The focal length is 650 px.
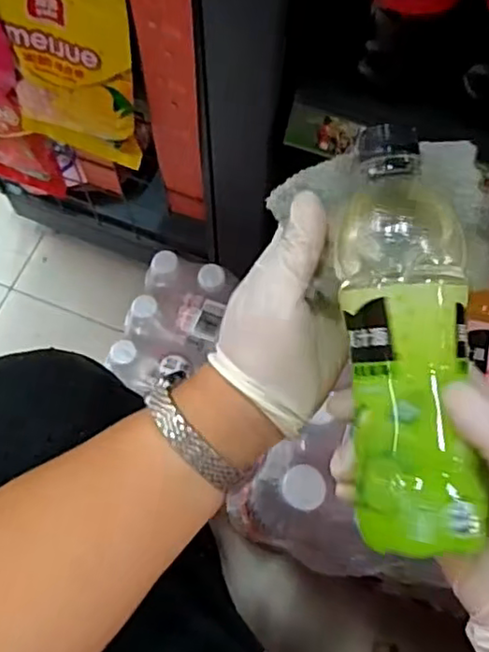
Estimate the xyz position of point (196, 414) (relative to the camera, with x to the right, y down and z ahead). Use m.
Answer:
(-0.024, 0.043, 0.324)

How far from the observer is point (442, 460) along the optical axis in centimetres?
30.5

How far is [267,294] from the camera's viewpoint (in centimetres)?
31.6

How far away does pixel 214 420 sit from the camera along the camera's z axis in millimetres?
323

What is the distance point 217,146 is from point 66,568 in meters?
0.427

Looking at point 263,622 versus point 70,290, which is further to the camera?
point 70,290

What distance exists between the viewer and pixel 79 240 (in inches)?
40.68

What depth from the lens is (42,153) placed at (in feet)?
2.396

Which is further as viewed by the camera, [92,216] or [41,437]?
[92,216]

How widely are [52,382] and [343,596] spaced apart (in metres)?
0.587

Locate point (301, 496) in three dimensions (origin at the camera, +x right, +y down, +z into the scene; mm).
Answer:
(39, 118, 455)

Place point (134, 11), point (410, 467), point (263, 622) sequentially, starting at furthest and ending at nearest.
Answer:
point (263, 622)
point (134, 11)
point (410, 467)

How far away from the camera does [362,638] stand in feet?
2.753

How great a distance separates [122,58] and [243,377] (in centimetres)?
35.3

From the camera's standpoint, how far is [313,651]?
2.770ft

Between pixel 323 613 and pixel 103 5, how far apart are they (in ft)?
2.464

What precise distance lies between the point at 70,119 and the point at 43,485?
1.298 ft

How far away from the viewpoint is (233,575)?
0.868m

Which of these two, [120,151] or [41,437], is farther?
[120,151]

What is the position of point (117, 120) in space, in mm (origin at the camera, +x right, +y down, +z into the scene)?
(-120, -193, 597)

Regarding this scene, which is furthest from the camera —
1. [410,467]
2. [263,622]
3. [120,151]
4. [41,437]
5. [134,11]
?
[263,622]

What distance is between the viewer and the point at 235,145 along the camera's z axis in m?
0.604

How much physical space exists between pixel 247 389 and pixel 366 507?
7.8 cm
